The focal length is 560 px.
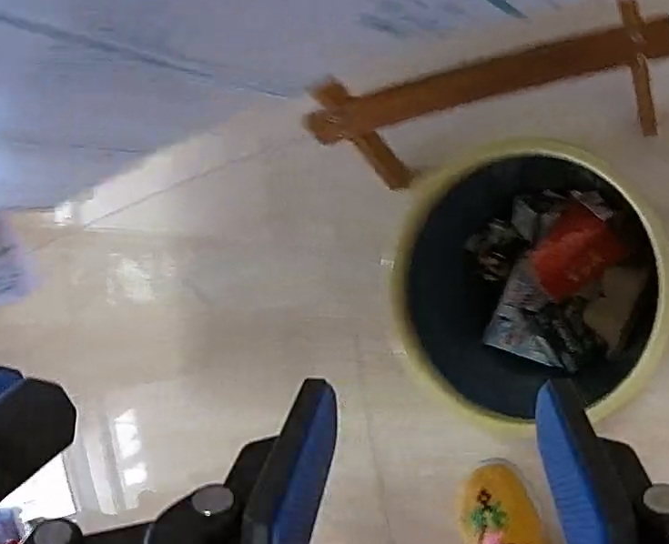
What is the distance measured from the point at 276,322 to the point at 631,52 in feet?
2.101

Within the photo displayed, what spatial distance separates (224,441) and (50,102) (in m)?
0.864

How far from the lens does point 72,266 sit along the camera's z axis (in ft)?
4.060

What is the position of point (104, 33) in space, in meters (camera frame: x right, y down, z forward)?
(-0.070, -0.067, 0.142)

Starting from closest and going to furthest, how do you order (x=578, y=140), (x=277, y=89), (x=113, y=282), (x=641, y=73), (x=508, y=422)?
(x=277, y=89) → (x=508, y=422) → (x=641, y=73) → (x=578, y=140) → (x=113, y=282)

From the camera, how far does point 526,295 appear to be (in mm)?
549

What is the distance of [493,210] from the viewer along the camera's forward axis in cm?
53.9

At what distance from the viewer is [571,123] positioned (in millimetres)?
615

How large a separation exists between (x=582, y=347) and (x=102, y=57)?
508mm

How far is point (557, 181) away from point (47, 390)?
0.474 meters

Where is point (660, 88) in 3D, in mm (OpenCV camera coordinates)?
(379, -218, 550)

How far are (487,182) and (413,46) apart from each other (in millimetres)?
323

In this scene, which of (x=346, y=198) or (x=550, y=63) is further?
(x=346, y=198)

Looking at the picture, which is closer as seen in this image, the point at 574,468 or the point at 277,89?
the point at 574,468

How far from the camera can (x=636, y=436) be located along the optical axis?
0.574m

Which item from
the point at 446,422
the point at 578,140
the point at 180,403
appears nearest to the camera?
the point at 578,140

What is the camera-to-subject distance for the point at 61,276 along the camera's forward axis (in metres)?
1.272

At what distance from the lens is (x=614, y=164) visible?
0.586 m

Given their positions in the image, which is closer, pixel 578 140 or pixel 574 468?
pixel 574 468

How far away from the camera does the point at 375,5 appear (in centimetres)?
14.8

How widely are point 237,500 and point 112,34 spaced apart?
0.130m

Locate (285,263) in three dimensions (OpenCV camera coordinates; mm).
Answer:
(-77, -13, 866)

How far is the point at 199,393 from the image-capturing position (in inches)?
38.90
